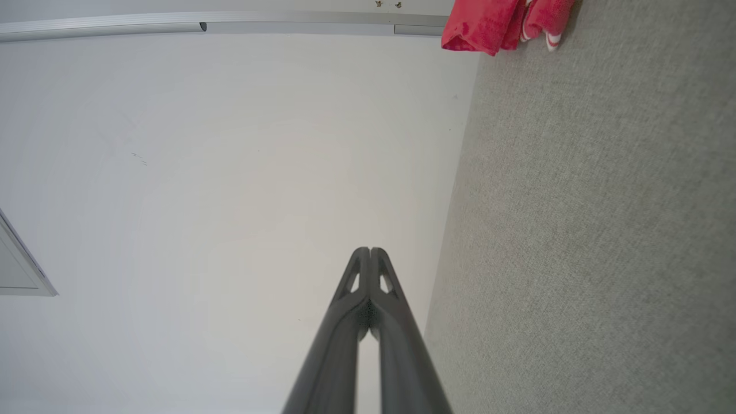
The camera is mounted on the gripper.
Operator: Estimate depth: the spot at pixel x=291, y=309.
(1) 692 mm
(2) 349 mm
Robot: 1
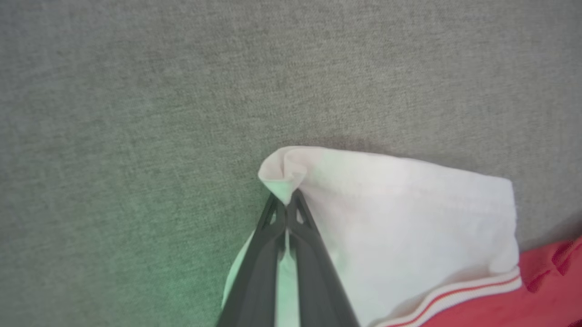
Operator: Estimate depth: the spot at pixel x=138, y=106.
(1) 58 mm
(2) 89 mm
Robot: 2
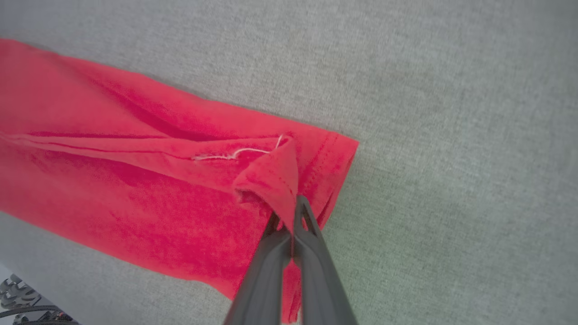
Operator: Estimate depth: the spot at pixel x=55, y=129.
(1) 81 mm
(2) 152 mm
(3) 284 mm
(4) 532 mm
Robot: 2
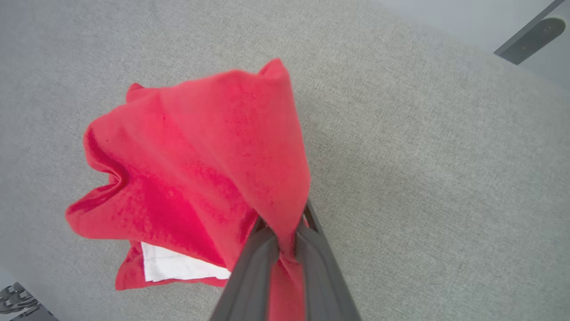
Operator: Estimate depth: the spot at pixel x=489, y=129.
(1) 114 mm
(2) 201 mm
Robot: 2
